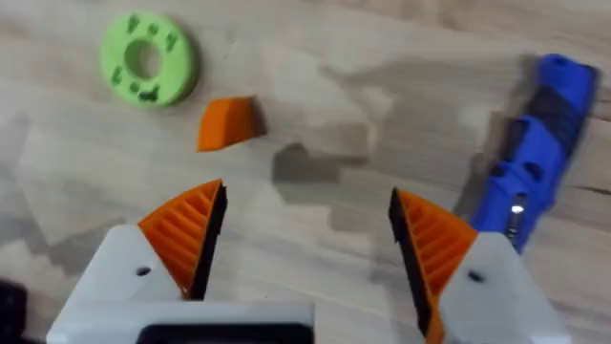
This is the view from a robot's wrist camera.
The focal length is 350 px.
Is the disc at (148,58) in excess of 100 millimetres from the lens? Yes
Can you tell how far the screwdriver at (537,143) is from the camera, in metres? 0.276 metres
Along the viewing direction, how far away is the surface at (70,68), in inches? 13.7 inches
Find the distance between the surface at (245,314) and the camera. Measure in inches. 4.4 inches
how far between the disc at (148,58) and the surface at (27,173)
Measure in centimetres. 19.4 centimetres
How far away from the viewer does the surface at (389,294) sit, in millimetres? 357 millimetres
